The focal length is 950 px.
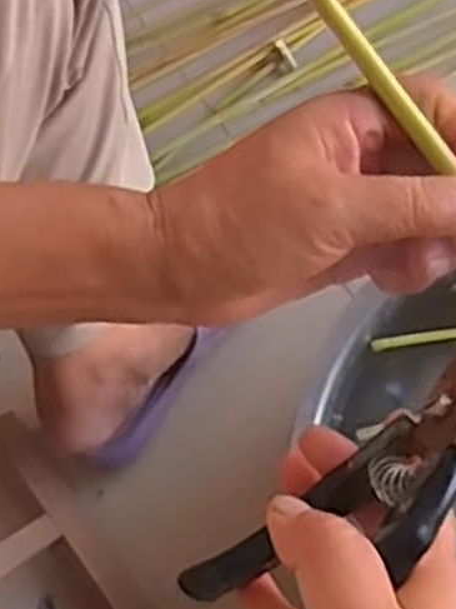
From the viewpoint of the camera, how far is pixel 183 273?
1.042 feet

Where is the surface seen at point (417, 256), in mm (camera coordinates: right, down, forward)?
(67, -17, 333)

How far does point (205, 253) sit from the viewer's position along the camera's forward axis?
315 mm

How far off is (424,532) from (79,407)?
41.4 centimetres

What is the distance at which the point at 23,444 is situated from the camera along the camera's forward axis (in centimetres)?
76.6

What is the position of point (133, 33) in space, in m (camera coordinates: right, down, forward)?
(-0.086, -0.243, 0.836)

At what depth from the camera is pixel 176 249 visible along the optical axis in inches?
12.38

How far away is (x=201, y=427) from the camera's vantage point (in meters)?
0.81

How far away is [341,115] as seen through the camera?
32.1 centimetres

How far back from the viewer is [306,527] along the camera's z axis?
0.29m

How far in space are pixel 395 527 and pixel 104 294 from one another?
0.12 metres

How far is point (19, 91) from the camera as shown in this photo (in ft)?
1.41

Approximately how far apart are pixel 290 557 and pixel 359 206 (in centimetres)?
11.0

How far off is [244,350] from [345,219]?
519mm

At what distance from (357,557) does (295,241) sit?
0.10 meters

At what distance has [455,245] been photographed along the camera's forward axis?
0.33 metres

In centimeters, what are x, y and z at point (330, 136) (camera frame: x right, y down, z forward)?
(3.5, -5.8, 32.1)
